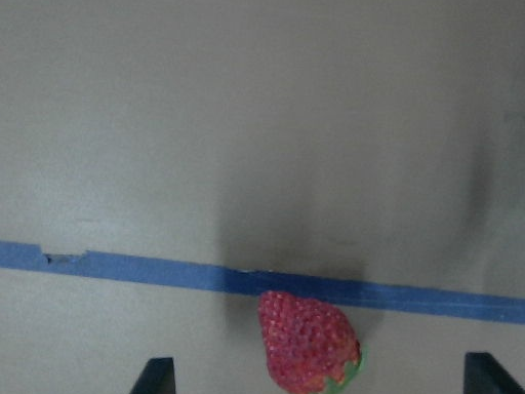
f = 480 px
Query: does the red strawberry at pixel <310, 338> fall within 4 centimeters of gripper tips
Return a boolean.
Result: True
